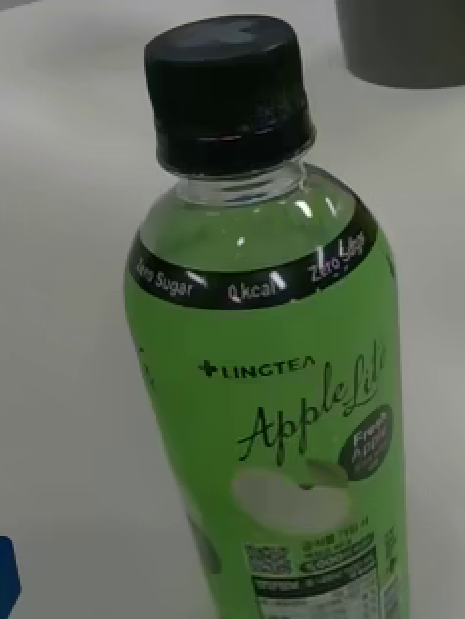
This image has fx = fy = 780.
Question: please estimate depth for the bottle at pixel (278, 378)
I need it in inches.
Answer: Estimated at 6.3 in.

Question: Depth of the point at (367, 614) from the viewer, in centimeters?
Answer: It's about 21.4 cm away.

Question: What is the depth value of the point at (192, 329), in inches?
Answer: Maybe 6.2 in.

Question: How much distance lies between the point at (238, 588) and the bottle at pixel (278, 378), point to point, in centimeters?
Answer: 7.8 cm or so.

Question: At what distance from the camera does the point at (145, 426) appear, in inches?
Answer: Maybe 14.4 in.

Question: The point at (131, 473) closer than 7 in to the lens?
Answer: no

